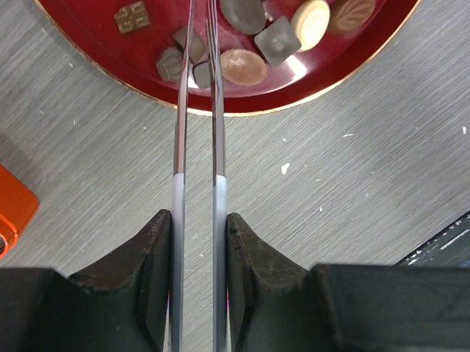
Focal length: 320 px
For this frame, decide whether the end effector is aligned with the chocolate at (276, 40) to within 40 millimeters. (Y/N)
N
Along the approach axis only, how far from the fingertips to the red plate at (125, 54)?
approximately 136 millimeters
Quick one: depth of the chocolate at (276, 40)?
approximately 227 millimeters
